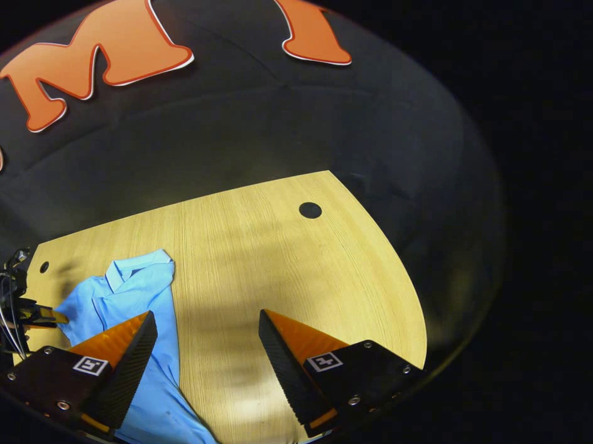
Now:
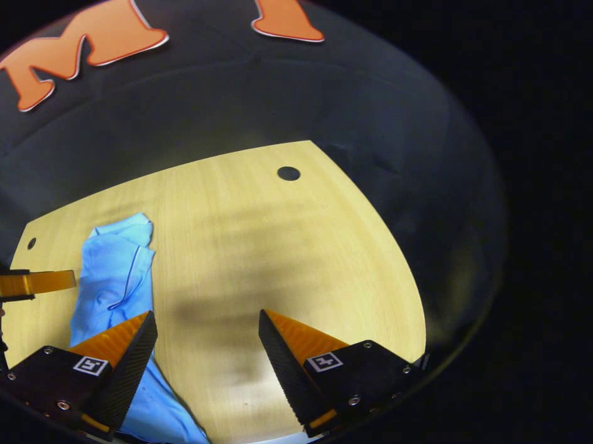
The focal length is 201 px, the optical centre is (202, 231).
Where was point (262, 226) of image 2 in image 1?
[285, 266]
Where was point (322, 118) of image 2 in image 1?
[342, 148]
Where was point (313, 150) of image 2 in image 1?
[331, 181]
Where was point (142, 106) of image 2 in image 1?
[163, 135]
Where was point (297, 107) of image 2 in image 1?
[319, 137]
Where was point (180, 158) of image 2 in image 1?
[200, 189]
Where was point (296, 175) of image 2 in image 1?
[314, 206]
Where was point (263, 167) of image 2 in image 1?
[282, 198]
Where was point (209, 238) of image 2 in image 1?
[233, 278]
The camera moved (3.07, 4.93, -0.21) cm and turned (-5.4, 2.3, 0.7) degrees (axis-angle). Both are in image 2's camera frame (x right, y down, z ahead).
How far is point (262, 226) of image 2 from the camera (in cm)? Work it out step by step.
Match in image 1: (285, 266)
Lens distortion: too large to triangulate
Depth: about 35.9 cm
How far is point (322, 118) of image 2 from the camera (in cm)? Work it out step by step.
Match in image 1: (342, 148)
Lens distortion: too large to triangulate
Depth: about 37.9 cm
